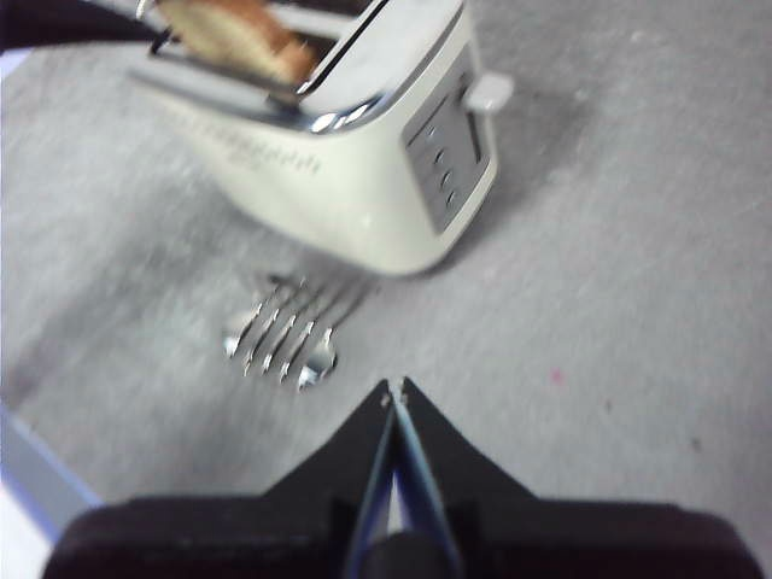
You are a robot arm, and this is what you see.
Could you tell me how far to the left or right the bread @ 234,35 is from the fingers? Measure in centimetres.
left 9.7

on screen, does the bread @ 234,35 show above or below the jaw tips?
above

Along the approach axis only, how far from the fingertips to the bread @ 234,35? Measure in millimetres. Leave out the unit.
256

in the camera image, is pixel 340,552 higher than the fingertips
no

